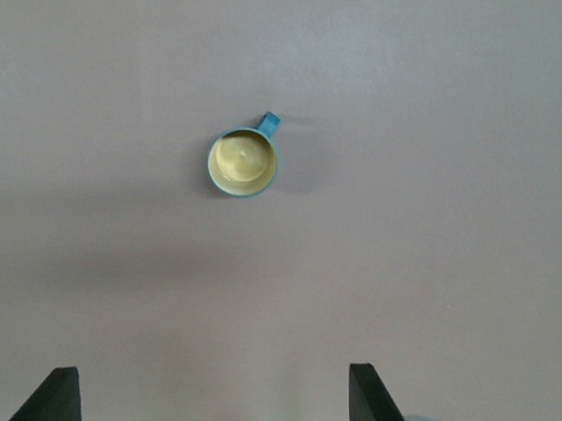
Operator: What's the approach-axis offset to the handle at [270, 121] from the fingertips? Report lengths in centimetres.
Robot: 42.9 centimetres
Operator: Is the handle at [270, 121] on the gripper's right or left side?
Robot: right
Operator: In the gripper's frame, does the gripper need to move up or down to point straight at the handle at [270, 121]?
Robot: up
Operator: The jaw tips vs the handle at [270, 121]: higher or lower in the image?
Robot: lower
